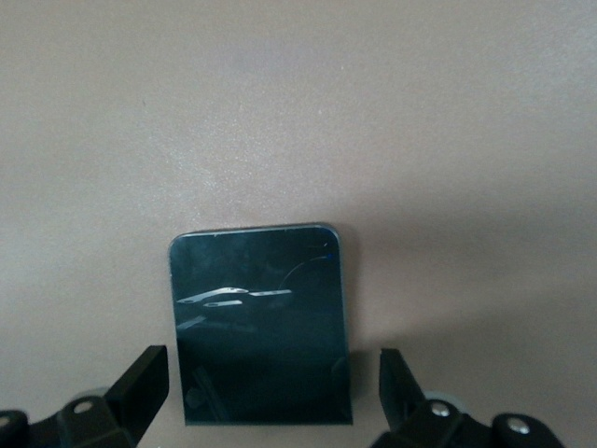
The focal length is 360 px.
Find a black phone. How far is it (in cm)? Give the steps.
Pixel: (257, 294)
Opposite edges: (253, 229), (267, 423)
Span in the image = √((267 − 253)² + (423 − 229)²) = 195 px
Actual span ≈ 8.1 cm
Depth = focal length × actual span / span in the image = 360 × 8.1 / 195 = 15.0 cm
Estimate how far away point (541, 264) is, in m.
0.148
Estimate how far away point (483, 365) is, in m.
0.152
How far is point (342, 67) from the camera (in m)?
0.156
